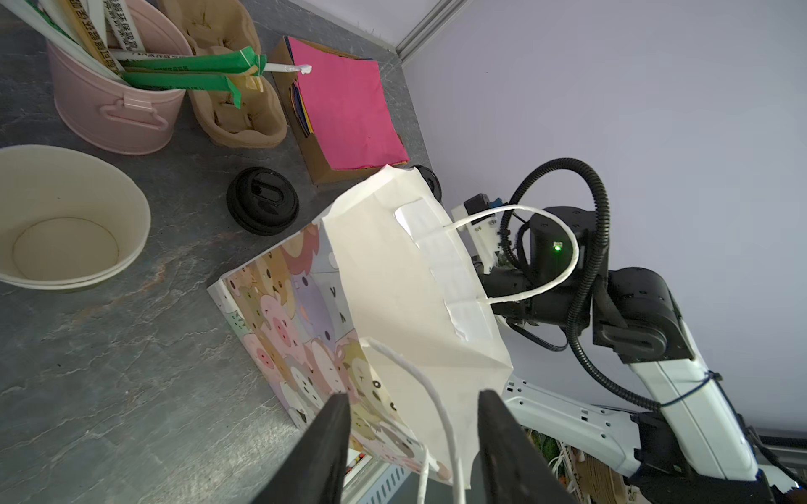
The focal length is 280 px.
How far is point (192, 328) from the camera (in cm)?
32.0
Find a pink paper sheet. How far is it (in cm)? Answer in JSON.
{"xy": [340, 90], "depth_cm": 50.9}
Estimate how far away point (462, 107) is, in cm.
71.6
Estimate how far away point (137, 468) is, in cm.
26.7
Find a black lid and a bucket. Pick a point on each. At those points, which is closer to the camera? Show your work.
Black lid: at (262, 196), depth: about 38.1 cm
Bucket: at (74, 208), depth: about 24.8 cm
Depths: 24.8 < 38.1
Closer to the camera: bucket
